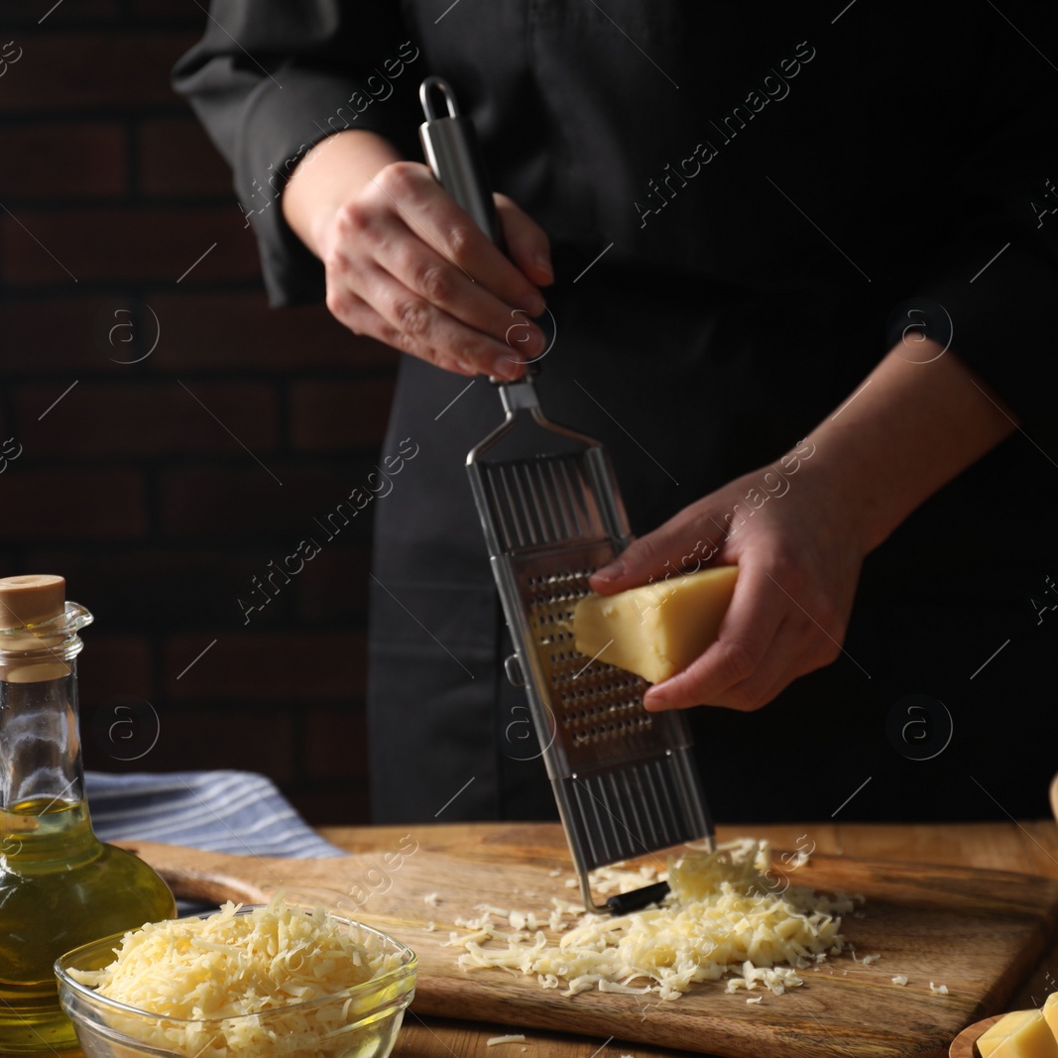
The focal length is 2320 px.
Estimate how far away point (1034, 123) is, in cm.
115.1
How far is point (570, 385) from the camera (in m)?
1.163
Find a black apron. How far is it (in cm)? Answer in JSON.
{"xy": [680, 449], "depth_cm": 115.2}
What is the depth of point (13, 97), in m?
1.560
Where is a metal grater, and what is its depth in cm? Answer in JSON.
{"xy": [540, 592], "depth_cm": 98.5}
